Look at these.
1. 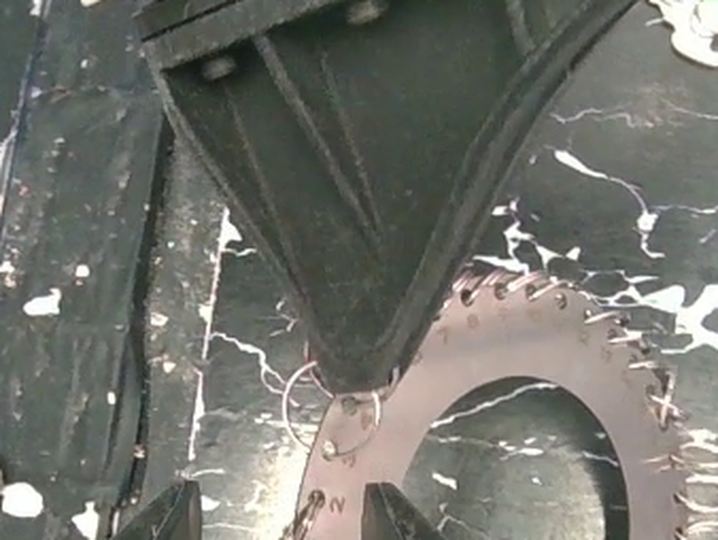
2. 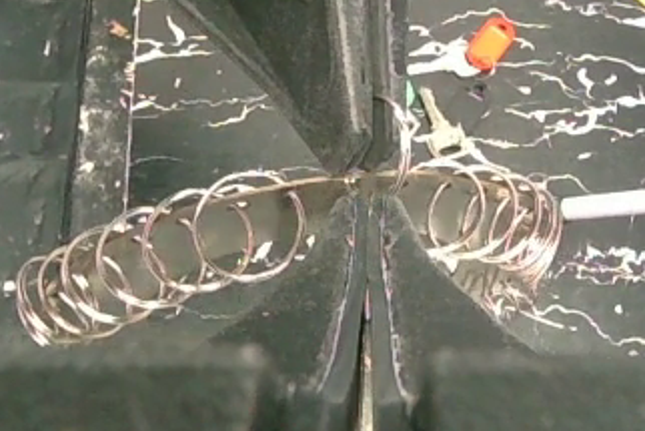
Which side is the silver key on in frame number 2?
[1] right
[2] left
[1]
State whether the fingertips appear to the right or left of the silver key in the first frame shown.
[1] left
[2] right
[1]
